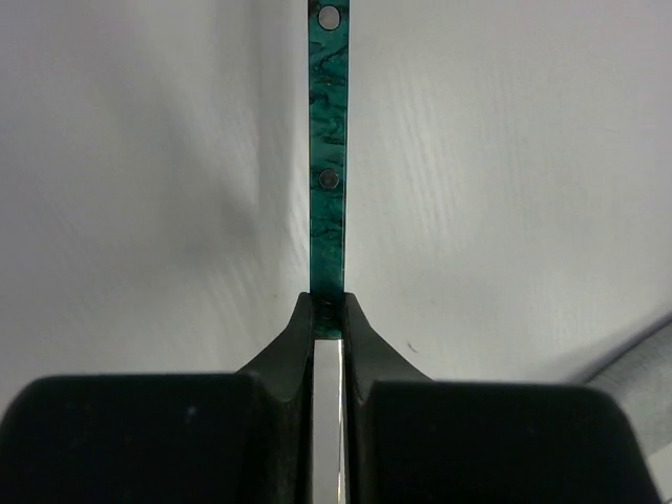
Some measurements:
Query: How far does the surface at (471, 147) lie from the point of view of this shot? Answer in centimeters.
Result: 19.4 centimeters.
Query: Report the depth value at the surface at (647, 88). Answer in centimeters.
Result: 21.9 centimeters.
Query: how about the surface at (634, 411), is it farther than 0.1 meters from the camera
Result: Yes.
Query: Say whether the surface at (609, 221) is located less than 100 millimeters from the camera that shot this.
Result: No.
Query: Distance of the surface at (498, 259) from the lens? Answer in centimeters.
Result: 22.4 centimeters.
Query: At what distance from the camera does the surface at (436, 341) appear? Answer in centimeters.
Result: 22.9 centimeters.
